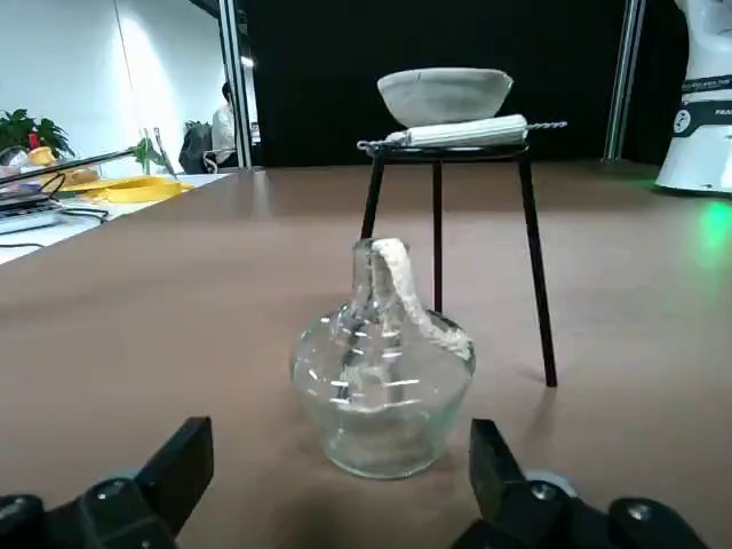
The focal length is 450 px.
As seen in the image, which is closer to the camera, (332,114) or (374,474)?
(374,474)

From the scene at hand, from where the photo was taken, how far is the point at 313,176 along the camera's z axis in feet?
3.768

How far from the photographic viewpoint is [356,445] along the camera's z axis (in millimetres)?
174

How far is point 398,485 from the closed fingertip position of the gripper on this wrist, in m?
0.043

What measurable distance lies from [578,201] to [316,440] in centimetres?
68.2

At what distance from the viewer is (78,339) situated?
1.011ft

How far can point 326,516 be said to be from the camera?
16.4 cm

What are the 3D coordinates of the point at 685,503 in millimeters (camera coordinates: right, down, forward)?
(119, 83, 164)

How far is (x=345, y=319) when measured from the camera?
174 millimetres

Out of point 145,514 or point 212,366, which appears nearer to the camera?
point 145,514

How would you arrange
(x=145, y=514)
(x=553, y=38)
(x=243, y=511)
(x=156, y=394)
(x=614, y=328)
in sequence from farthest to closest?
(x=553, y=38) → (x=614, y=328) → (x=156, y=394) → (x=243, y=511) → (x=145, y=514)

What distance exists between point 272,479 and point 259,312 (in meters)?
0.177

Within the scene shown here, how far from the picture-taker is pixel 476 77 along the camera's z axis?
0.186m

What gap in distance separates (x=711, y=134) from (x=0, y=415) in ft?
3.064

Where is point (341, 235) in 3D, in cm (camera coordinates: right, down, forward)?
(-3.4, -5.9, 56.8)

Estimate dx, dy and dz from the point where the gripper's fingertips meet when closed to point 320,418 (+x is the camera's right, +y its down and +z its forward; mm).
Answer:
(-10, 3, 18)

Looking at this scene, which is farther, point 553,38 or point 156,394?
point 553,38

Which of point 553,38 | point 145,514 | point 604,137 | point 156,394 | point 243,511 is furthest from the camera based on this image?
point 604,137

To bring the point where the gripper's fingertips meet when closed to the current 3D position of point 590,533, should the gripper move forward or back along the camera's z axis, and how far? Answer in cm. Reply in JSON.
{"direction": "back", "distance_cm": 6.5}

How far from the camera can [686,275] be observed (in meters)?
0.396

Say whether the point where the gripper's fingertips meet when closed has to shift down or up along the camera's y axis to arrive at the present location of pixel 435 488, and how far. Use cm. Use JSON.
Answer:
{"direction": "down", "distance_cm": 3.2}

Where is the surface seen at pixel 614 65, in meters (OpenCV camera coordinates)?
(0.709, -0.619, 1.264)

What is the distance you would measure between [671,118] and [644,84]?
203 mm

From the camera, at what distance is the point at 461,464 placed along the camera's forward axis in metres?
0.187

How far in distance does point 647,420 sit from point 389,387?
13.7cm

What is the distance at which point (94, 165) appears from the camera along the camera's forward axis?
106.1 centimetres

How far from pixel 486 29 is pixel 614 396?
128.3 centimetres
